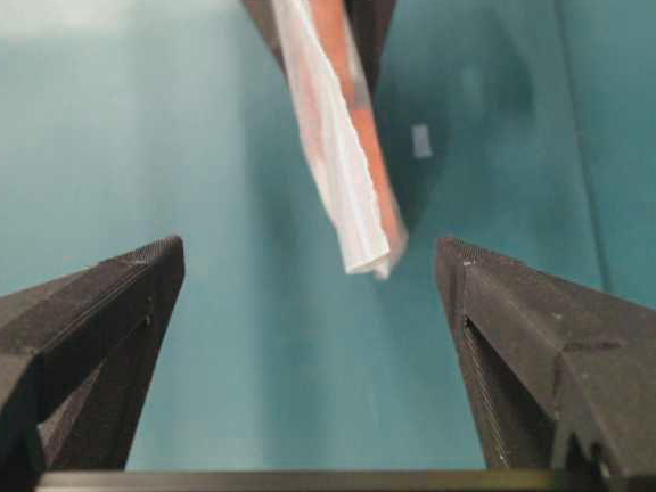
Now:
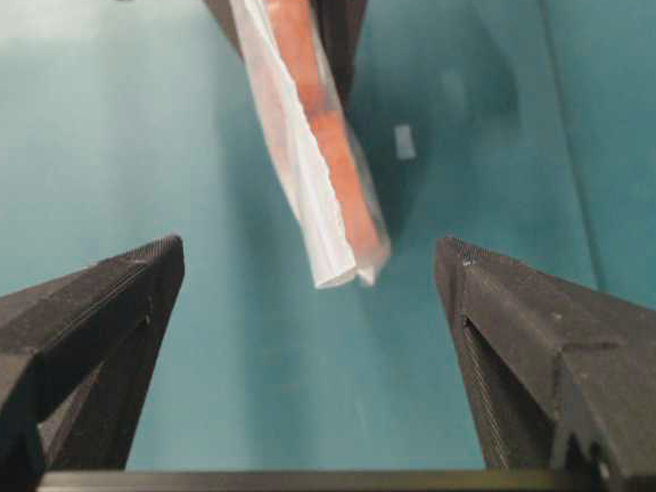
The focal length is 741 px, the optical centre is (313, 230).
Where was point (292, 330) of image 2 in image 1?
[308, 320]
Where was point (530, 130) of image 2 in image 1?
[544, 132]
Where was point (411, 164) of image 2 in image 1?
[428, 163]
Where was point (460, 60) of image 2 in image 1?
[478, 62]
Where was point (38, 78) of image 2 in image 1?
[70, 70]
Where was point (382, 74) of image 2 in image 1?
[401, 74]
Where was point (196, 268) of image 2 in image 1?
[218, 257]
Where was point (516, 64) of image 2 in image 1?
[533, 67]
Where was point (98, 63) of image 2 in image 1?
[128, 56]
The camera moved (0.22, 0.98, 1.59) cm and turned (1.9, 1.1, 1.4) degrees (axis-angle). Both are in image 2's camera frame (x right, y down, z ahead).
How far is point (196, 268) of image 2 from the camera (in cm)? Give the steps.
Match in image 1: (218, 257)
Lens distortion: small
With the camera's turn undone = (218, 257) rotated by (-1.9, -1.1, -1.4) degrees = (204, 284)
Disparity in y = 284 - 268 = 16 px
Pixels from centre = 284 - 230 = 54 px
Depth = (focal length · move down - pixels from centre · move ahead) / disparity = (741 · 0.98 - 54 · 1.59) / 16 = (726.18 - 85.86) / 16 = 640.32 / 16 = 40.0 cm
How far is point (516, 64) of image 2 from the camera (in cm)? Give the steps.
Match in image 1: (533, 67)
Lens distortion: small
With the camera's turn undone = (533, 67) rotated by (-1.9, -1.1, -1.4) degrees = (512, 88)
Disparity in y = 88 - 64 = 24 px
Pixels from centre = 88 - 230 = -142 px
Depth = (focal length · move down - pixels from centre · move ahead) / disparity = (741 · 0.98 - (-142) · 1.59) / 24 = (726.18 - (-225.78)) / 24 = 951.96 / 24 = 39.7 cm
